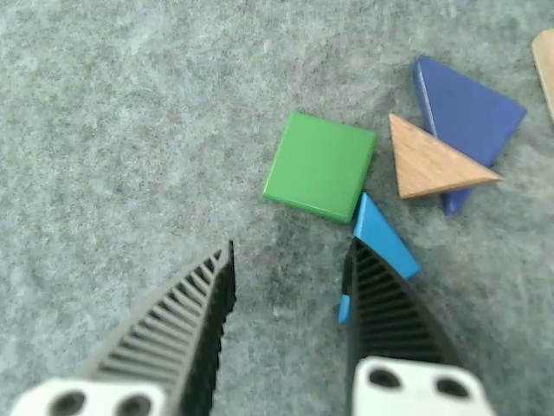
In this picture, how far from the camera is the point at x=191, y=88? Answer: Estimated at 155 millimeters.
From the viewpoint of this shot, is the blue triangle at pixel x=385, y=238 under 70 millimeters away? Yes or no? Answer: No.
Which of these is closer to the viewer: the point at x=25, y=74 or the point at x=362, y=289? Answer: It's the point at x=362, y=289.
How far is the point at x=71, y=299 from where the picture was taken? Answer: I'd estimate 142 millimeters.
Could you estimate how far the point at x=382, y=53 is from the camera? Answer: Roughly 152 millimeters from the viewpoint.
